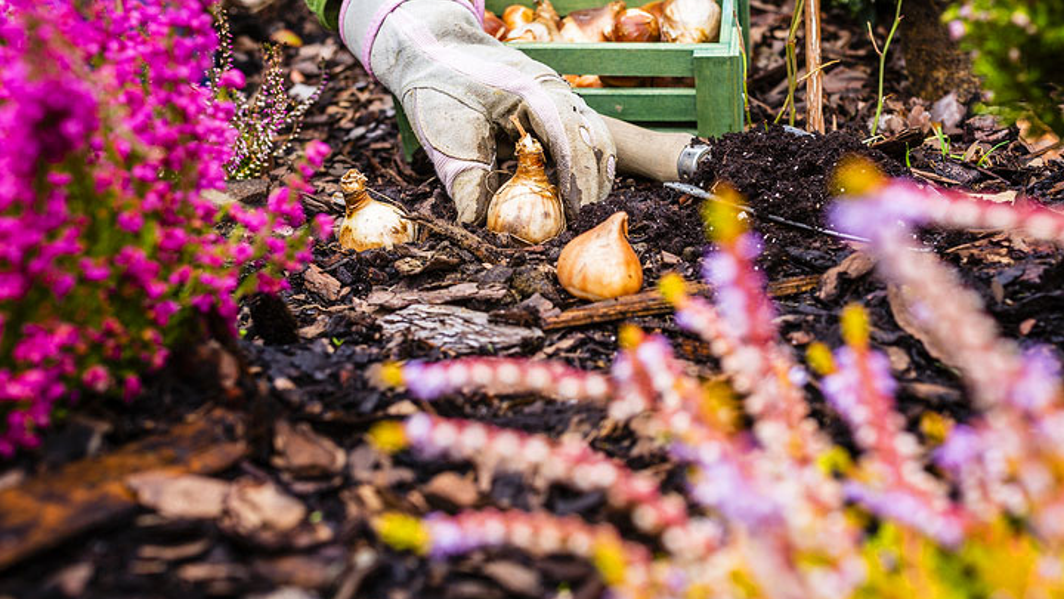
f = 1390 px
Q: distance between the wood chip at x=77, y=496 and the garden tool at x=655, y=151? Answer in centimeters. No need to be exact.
My estimate is 52 cm.

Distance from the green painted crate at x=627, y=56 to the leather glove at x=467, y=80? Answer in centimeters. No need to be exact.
About 15 cm.

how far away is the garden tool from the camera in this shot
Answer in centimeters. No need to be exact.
It's 103 cm away.

